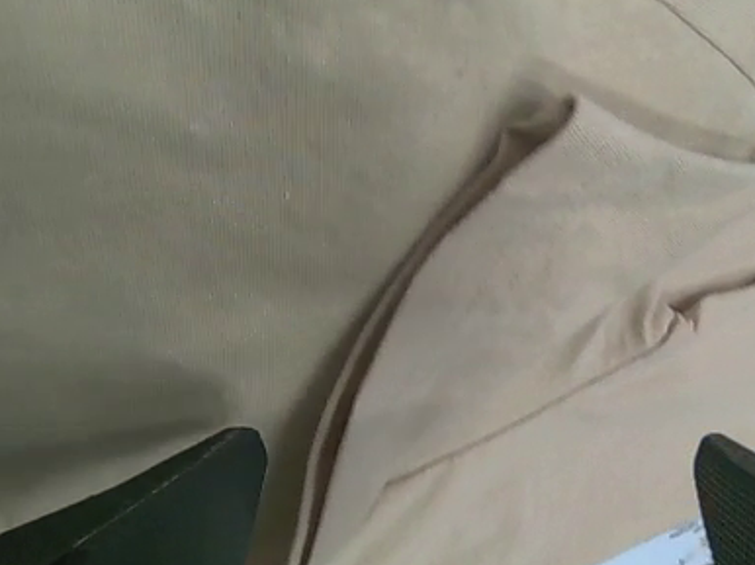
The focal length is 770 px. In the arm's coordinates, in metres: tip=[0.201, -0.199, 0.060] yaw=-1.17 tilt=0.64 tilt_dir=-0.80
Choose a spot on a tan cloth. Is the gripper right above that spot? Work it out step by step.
Tan cloth: at (175, 112)
Where the gripper would land: (375, 346)
Gap right in the picture ≈ -0.031 m
Gap up in the picture ≈ 0.060 m
Picture right, in the arm's axes = (cos(yaw), sin(yaw)) = (cos(-1.17), sin(-1.17)) = (0.390, -0.921)
Picture up, in the arm's axes = (-sin(yaw), cos(yaw)) = (0.921, 0.390)
Move = gap right * picture right + gap up * picture up = -0.031 * (0.390, -0.921) + 0.060 * (0.921, 0.390) = (0.043, 0.052) m
Target = tip + move = (0.201, -0.199) + (0.043, 0.052) = (0.244, -0.147) m
Distance to move = sqrt(0.043^2 + 0.052^2) = 0.067 m
Lined up (within 0.02 m)? 0.067 >= 0.02, so no
